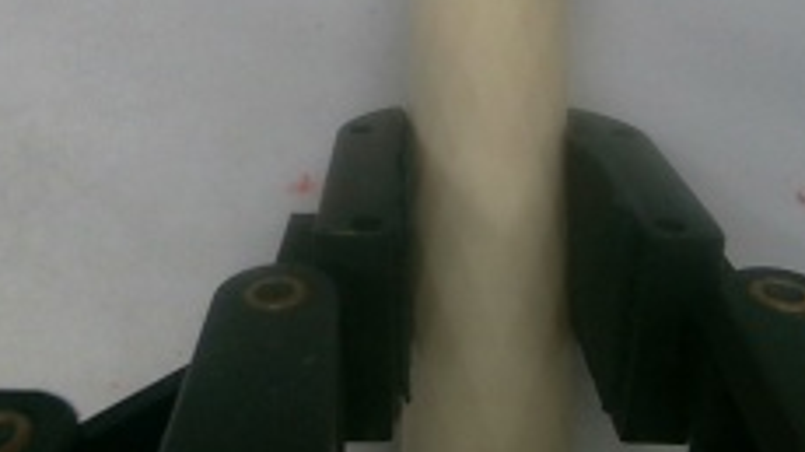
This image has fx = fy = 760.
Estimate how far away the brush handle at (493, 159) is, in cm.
9.0
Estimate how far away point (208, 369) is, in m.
0.061
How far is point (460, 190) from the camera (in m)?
0.087
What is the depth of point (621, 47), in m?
0.121
